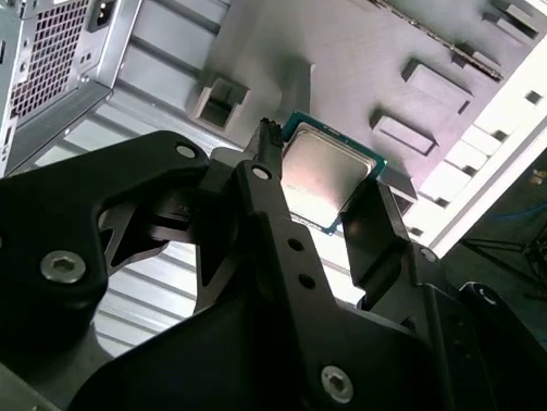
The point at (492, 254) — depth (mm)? around 1438 mm
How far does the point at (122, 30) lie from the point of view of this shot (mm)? around 332 mm
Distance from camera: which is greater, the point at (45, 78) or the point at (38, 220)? the point at (45, 78)
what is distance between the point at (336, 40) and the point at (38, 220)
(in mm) around 299 mm
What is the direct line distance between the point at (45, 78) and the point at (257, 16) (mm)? around 154 mm
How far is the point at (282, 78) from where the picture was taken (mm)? around 347 mm
